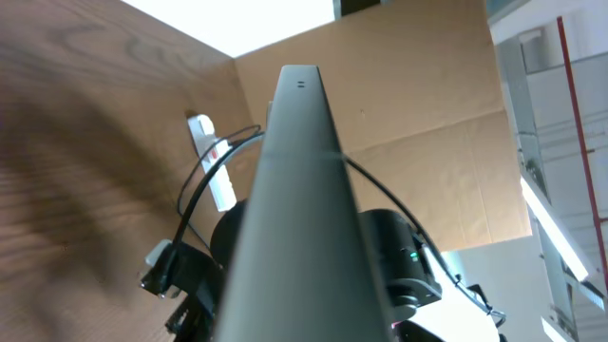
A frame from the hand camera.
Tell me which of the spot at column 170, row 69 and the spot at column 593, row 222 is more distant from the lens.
the spot at column 593, row 222
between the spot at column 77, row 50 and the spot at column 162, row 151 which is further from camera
the spot at column 162, row 151
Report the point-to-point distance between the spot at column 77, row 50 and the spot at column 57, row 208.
21.9 cm
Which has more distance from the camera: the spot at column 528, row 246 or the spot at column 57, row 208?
the spot at column 528, row 246
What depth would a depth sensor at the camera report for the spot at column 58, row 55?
37.4 cm
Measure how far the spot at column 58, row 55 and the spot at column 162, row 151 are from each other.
19.8 cm
